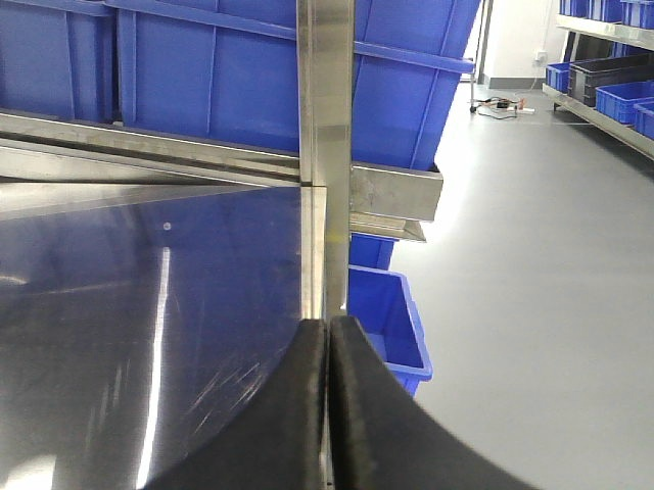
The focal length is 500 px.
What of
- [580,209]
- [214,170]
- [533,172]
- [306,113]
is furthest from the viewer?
[533,172]

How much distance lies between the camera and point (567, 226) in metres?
2.359

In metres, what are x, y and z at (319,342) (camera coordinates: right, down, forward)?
(-0.001, 0.023, 0.102)

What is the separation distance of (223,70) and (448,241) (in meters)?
1.686

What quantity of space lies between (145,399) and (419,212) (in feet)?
1.635

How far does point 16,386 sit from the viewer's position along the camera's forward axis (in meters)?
0.315

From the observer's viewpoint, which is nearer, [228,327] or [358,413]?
[358,413]

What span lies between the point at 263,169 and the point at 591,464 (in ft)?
3.499

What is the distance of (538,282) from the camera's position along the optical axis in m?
1.913

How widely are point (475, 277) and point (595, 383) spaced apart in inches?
23.38

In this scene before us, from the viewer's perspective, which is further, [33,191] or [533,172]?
[533,172]

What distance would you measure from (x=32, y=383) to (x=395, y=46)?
0.558 meters

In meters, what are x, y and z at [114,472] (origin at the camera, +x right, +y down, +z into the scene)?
(-0.107, 0.124, 0.258)

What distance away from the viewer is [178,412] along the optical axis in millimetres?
296

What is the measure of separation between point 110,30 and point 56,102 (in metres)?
0.127

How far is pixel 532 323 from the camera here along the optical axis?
1.682 metres

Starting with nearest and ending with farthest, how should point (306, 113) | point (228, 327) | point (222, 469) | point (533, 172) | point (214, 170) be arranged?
point (222, 469)
point (228, 327)
point (306, 113)
point (214, 170)
point (533, 172)

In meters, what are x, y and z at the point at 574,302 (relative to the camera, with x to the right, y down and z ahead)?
(0.875, 0.263, 1.797)

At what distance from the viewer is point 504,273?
6.466 ft

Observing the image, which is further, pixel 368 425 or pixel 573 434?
pixel 573 434

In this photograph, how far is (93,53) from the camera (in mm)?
673

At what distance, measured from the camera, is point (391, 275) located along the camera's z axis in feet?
4.346

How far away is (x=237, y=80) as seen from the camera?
684 millimetres
